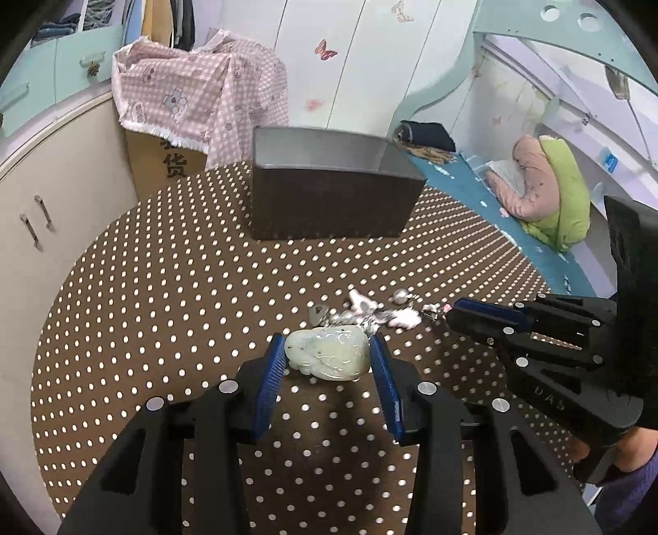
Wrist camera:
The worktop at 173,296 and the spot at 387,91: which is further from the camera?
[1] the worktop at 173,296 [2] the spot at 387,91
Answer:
[2] the spot at 387,91
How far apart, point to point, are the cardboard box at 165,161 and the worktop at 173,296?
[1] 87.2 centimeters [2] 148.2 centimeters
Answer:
[1] 87.2 centimeters
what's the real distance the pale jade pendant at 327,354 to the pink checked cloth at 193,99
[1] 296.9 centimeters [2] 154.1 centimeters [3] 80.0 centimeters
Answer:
[3] 80.0 centimeters
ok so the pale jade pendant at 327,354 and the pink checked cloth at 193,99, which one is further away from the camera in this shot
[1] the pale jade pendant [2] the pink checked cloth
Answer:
[2] the pink checked cloth
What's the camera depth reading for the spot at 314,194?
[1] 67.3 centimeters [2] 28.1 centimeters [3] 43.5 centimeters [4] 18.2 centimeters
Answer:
[4] 18.2 centimeters
